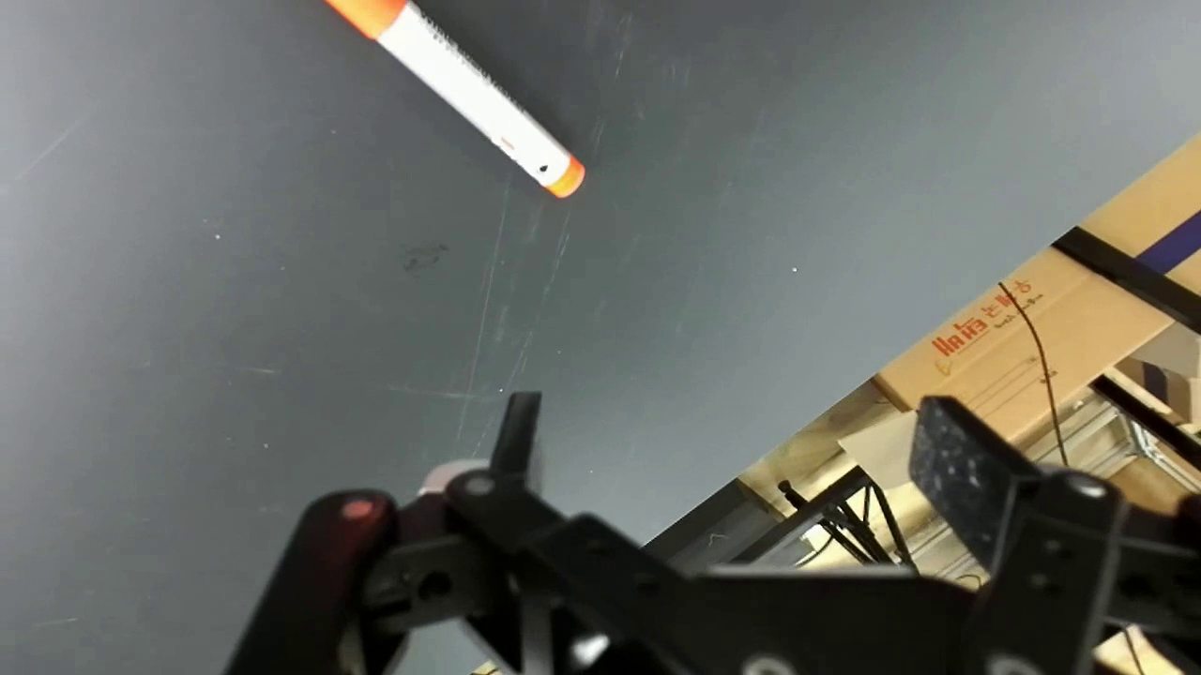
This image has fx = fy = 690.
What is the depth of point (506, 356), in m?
0.34
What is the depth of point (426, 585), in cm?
11.4
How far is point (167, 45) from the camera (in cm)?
21.8
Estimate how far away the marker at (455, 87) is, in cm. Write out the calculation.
Actual size ≈ 1.7 cm
Edge pixels: (445, 100), (476, 65)
Apparent size = √((476 - 445)² + (100 - 65)²) = 47 px
Depth = focal length × actual size / apparent size = 690 × 1.7 / 47 = 25.0 cm
